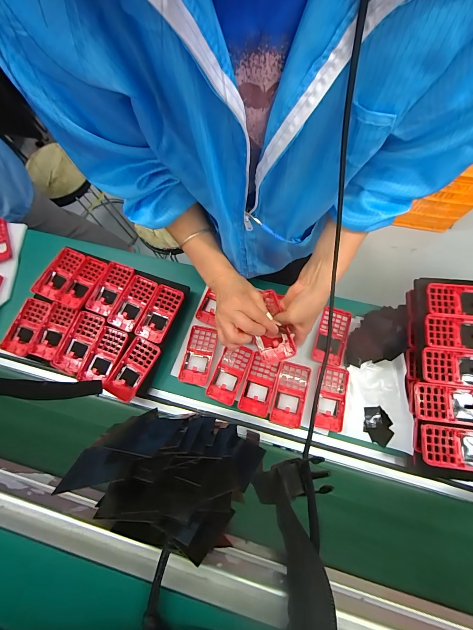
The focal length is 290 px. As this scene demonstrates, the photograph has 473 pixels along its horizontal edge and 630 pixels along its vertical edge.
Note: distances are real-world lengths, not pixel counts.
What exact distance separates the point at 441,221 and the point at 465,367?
1.22 meters

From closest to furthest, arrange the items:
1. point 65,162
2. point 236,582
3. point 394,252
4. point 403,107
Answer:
1. point 236,582
2. point 403,107
3. point 65,162
4. point 394,252

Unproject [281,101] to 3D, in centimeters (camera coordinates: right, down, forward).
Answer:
(4.0, -18.7, 24.6)

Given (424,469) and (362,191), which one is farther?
(424,469)

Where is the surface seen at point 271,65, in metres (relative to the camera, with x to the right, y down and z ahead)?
(0.029, -0.205, 0.230)

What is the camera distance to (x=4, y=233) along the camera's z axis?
0.80m

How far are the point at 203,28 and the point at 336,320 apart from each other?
548 mm

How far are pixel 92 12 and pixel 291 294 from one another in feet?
1.25

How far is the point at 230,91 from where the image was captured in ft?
0.77

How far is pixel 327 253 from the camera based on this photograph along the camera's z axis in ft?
1.44

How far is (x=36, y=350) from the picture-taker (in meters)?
0.64

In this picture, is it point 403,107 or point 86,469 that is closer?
point 86,469

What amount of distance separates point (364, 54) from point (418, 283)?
471 millimetres

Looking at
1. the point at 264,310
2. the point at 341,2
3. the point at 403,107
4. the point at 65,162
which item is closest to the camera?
the point at 341,2

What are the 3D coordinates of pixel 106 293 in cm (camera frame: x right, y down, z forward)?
(-29.7, -5.1, 67.2)

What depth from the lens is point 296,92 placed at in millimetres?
234

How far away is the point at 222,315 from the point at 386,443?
0.43m

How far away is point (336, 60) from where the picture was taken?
21.6 centimetres

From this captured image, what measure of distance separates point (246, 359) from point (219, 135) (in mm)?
442

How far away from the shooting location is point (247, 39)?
0.22m

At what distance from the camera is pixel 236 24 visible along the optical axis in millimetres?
213

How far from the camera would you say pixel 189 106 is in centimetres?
24.5

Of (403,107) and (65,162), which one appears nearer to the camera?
(403,107)
